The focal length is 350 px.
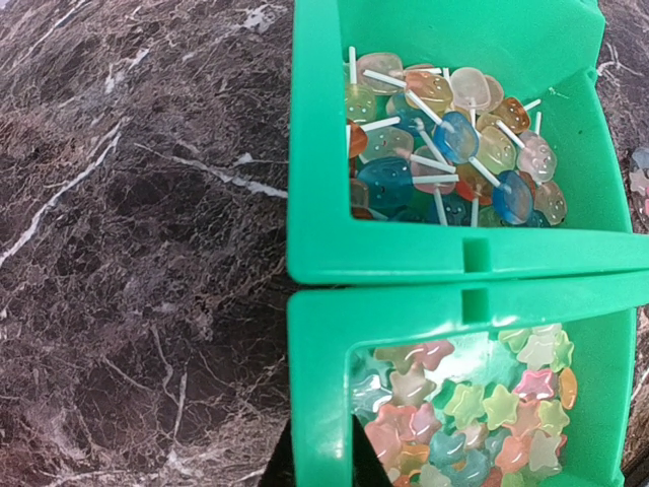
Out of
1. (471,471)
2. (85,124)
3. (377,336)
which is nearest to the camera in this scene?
(377,336)

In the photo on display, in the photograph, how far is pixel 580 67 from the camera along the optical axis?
0.430 ft

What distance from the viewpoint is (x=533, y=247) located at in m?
0.065

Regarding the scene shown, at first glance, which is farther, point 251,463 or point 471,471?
point 251,463

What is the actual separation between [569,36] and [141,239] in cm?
26.0

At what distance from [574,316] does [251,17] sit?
0.256 metres

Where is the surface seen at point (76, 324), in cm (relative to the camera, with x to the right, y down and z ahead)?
(-15.8, 5.2, 18.8)

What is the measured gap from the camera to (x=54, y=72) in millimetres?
208

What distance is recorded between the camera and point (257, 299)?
0.191 meters

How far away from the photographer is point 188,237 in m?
0.195

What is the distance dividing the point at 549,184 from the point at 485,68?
0.068 m

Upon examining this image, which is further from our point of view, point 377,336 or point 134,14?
point 134,14

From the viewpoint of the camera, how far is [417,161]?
0.135m

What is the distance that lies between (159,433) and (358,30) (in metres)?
0.246

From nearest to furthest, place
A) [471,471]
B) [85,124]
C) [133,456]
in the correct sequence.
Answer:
1. [471,471]
2. [133,456]
3. [85,124]

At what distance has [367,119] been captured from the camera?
13.8 cm

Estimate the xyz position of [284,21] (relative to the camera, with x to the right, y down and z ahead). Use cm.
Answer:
(-2.2, -15.7, 21.1)

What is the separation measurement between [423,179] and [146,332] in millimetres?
174

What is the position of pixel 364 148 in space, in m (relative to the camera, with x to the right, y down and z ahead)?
(0.019, -0.038, 0.134)

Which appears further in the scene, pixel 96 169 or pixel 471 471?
pixel 96 169

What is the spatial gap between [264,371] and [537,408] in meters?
0.148

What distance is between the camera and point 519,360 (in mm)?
138

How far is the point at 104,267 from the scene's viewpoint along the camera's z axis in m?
0.192
